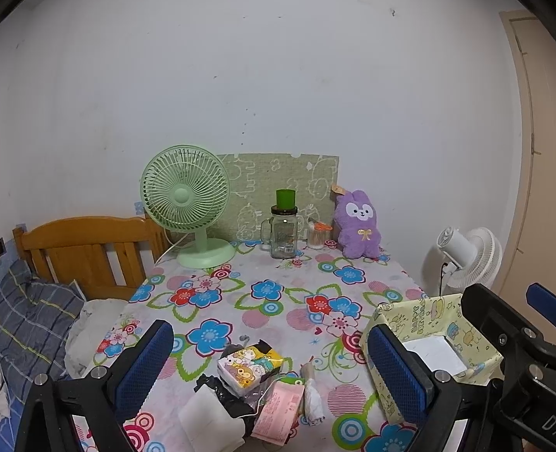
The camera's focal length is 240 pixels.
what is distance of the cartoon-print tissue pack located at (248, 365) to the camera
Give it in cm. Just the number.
24.4
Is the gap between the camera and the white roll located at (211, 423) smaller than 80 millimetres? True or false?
false
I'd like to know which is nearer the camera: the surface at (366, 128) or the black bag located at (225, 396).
black bag located at (225, 396)
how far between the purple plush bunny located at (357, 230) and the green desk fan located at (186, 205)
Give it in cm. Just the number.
46.0
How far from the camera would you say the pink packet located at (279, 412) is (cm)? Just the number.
21.2
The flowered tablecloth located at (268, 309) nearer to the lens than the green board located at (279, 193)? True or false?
true
